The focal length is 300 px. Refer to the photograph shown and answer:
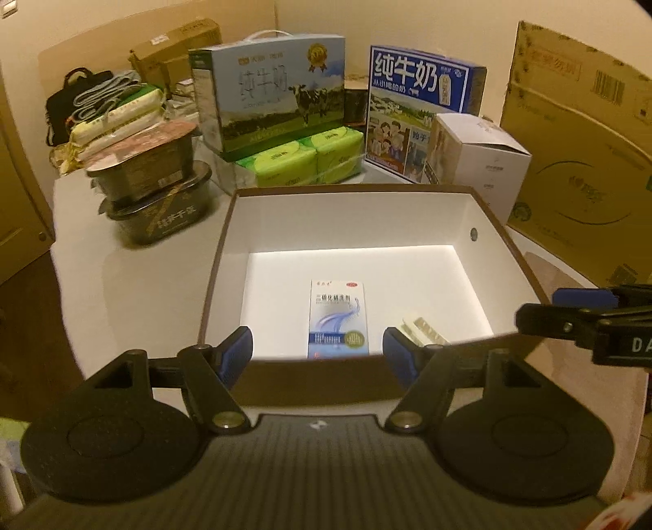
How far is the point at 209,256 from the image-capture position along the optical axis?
1.538 ft

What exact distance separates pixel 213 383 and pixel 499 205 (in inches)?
19.75

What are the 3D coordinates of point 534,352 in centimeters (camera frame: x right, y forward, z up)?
(30.2, 33.0, -13.2)

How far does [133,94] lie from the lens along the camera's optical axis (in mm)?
762

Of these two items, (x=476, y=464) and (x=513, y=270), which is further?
(x=513, y=270)

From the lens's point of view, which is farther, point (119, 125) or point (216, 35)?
point (216, 35)

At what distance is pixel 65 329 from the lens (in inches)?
14.00

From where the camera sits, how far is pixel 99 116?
710mm

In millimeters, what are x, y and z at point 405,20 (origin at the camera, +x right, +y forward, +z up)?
(375, 971, 1024)

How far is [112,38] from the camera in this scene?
2.818 ft

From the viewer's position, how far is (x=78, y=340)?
0.342 meters

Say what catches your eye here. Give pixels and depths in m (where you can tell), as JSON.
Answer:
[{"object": "white carton", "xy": [485, 163], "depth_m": 0.385}, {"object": "large cardboard box", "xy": [583, 155]}, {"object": "blue-and-white medicine carton", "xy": [338, 318], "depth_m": 0.337}]

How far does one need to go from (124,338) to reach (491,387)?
433 millimetres

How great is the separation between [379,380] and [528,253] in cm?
41.9

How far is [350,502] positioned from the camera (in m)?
0.038

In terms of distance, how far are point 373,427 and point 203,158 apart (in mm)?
603

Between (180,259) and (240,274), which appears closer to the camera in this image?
(240,274)

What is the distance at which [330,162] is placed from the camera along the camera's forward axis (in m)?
0.564
